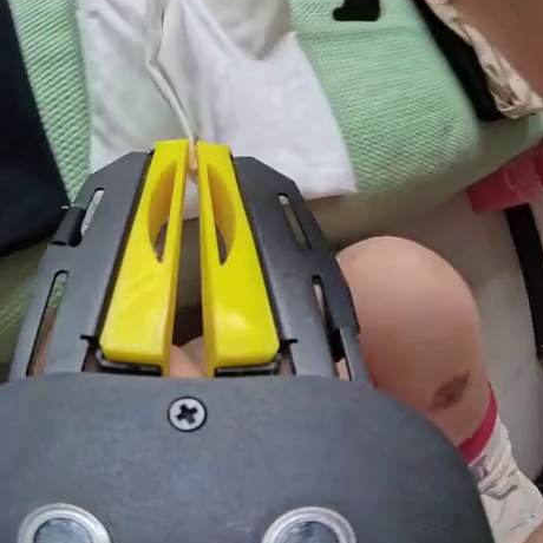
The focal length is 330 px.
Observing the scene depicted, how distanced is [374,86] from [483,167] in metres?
0.31

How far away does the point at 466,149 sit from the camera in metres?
0.48

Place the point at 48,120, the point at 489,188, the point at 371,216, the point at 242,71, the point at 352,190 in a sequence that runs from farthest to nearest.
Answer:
1. the point at 489,188
2. the point at 371,216
3. the point at 352,190
4. the point at 242,71
5. the point at 48,120

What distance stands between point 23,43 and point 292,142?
0.31m

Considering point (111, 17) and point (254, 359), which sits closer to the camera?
point (254, 359)

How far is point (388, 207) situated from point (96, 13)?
432mm

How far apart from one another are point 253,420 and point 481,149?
0.62 meters

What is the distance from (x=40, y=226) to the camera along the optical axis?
0.22 m

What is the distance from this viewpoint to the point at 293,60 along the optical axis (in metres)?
0.34

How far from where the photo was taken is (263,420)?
0.06m

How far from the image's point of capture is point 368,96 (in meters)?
0.38

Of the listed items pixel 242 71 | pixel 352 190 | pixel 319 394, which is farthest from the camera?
pixel 352 190

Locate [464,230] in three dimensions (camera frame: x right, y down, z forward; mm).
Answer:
(785, -110, 1259)

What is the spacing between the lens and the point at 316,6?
37.3cm

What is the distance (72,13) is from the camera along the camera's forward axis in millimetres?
231

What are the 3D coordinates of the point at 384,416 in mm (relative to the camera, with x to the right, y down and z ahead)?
(22, 29, 63)

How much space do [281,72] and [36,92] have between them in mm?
272

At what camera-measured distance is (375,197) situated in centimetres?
40.4

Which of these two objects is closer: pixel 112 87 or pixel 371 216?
pixel 112 87

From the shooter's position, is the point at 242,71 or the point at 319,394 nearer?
the point at 319,394

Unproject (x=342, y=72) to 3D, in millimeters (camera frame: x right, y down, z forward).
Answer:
(104, -246, 376)

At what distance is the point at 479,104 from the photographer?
1.532 feet

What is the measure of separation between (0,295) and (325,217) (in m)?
0.34
